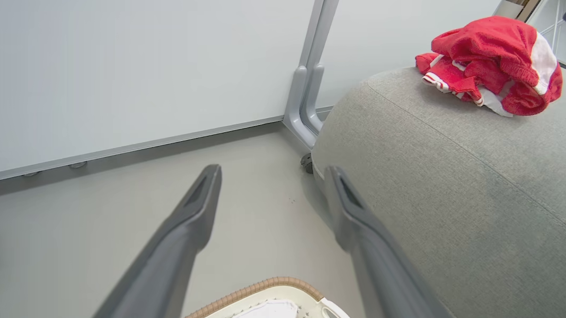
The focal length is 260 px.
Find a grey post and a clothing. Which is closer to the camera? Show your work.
Grey post: at (311, 83), depth: about 80.1 cm
Clothing: at (493, 56), depth: about 37.6 cm
Depths: 37.6 < 80.1
Closer: clothing
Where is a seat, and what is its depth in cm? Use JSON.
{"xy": [457, 189], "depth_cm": 37.5}
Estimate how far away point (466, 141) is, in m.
0.382
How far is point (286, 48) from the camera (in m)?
0.683
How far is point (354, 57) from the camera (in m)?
0.828
